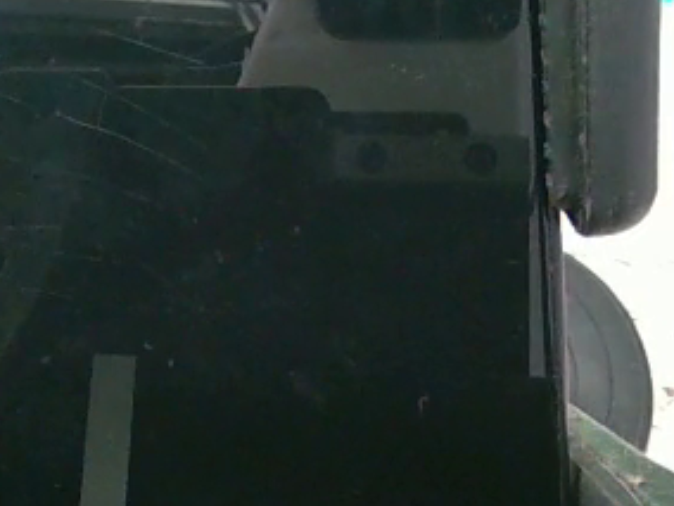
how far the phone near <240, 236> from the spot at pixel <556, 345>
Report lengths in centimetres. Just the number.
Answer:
3.6
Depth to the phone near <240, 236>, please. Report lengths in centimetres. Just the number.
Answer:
9.8
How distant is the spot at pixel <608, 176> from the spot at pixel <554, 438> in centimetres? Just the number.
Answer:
3.1
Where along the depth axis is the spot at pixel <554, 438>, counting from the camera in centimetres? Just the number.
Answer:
10.4
